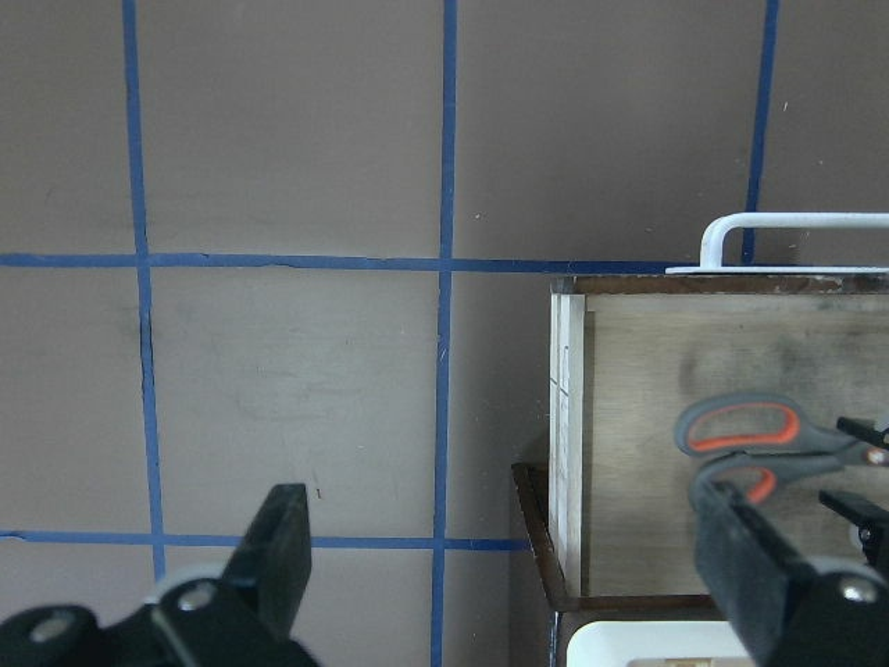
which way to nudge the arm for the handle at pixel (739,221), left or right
Easy: right.

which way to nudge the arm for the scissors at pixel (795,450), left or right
Easy: right.

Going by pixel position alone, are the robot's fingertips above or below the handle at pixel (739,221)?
The robot's fingertips appear below the handle at pixel (739,221) in the frame.

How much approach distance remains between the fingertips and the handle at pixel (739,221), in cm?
21.8 cm or so.

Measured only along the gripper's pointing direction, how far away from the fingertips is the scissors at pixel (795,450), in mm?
Still 242 mm.

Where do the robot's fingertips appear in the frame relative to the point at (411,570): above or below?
The robot's fingertips appear above the point at (411,570) in the frame.

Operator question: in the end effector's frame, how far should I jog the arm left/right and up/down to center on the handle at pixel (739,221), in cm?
Move the gripper 14.0 cm right and 5.7 cm up.

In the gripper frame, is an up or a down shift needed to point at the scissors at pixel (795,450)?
Go down.

